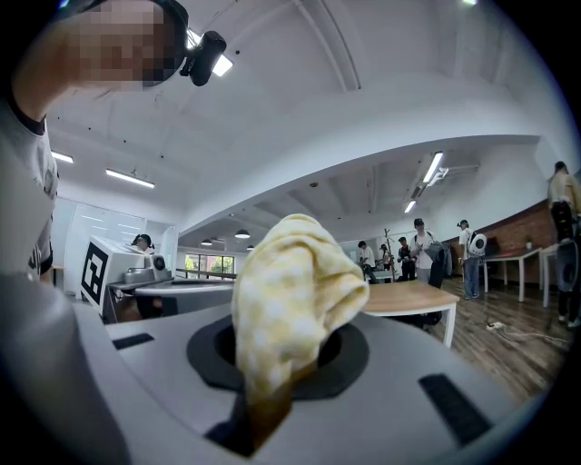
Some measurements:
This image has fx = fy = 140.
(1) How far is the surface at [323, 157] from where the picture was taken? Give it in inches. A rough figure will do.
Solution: Roughly 53 inches.
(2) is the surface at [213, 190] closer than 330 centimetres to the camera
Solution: Yes.
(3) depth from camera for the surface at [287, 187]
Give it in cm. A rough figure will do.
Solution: Roughly 167 centimetres.
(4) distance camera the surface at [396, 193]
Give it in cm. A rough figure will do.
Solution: Roughly 386 centimetres.
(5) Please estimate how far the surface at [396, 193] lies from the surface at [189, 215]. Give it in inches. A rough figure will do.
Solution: Roughly 252 inches.
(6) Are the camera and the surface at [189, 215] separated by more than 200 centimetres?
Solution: Yes.
